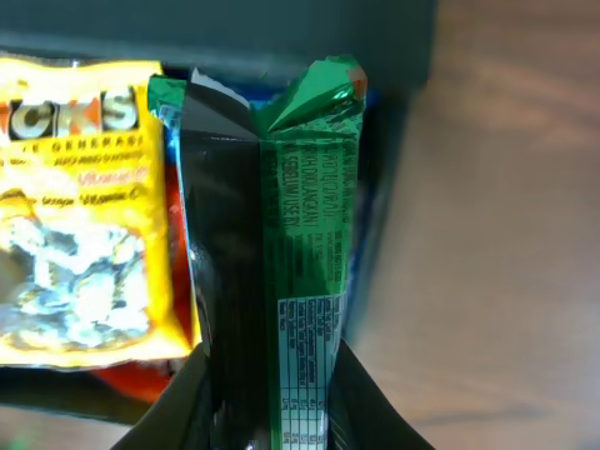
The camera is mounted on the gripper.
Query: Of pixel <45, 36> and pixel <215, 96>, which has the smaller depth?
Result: pixel <215, 96>
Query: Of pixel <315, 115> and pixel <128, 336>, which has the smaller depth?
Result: pixel <315, 115>
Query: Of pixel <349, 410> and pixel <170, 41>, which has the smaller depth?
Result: pixel <349, 410>
